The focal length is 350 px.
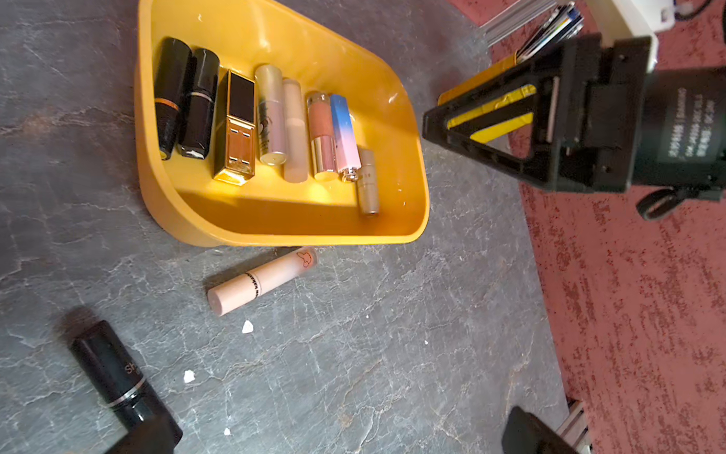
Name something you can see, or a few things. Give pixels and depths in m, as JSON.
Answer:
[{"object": "black lipstick", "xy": [113, 375], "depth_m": 0.171}, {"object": "beige lipstick", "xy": [263, 280], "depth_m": 0.247}]

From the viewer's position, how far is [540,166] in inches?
7.24

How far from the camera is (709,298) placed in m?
0.589

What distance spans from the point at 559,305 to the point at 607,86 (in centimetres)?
65.5

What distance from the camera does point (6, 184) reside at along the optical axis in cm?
17.1

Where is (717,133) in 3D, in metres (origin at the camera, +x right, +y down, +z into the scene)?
(0.160, -0.039, 0.174)

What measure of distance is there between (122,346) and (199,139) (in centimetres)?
12.8

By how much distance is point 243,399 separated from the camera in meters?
0.237

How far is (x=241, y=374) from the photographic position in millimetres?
239

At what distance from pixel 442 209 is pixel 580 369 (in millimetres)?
464

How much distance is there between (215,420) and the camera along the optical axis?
0.724 ft

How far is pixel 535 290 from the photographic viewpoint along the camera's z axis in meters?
0.666

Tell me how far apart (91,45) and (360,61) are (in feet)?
0.669

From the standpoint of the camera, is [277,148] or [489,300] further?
[489,300]

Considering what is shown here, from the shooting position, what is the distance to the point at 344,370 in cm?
30.6

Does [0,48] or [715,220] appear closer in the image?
[0,48]

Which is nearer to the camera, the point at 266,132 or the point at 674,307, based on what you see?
the point at 266,132

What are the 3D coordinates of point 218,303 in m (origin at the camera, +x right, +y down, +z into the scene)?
(-0.095, 0.047, 0.224)
